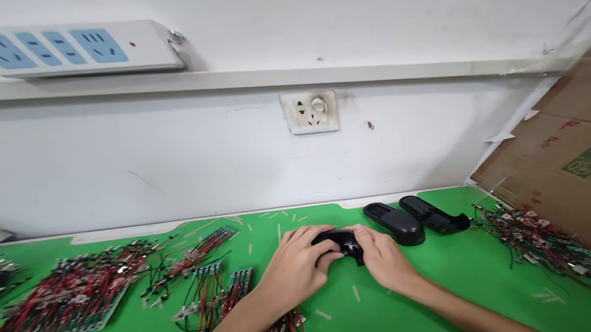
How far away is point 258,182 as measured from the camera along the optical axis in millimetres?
424

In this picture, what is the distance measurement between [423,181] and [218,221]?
512mm

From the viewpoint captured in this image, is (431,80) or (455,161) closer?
(431,80)

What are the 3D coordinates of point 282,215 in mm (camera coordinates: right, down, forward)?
(-28, 149, 414)

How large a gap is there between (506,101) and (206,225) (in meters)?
0.698

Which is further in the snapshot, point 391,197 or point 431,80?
point 391,197

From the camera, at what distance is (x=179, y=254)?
0.376m

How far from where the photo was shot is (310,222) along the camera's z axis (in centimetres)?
37.5

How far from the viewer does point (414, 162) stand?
0.364 m

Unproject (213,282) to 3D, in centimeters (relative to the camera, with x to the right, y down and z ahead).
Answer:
(-12.1, 23.8, 29.9)

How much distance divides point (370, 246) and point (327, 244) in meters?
0.062

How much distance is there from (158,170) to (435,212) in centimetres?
55.1

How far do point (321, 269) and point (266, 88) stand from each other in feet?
1.158

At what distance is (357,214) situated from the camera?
1.192 feet

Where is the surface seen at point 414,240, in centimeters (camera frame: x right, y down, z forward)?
(20.4, 17.5, 25.9)

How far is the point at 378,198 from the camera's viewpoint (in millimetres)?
397

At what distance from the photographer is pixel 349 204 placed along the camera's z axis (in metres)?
0.402

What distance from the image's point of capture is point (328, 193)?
1.442 feet

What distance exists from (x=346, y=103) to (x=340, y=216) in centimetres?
29.7

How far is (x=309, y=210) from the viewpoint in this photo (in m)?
0.410

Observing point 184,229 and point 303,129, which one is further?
point 184,229
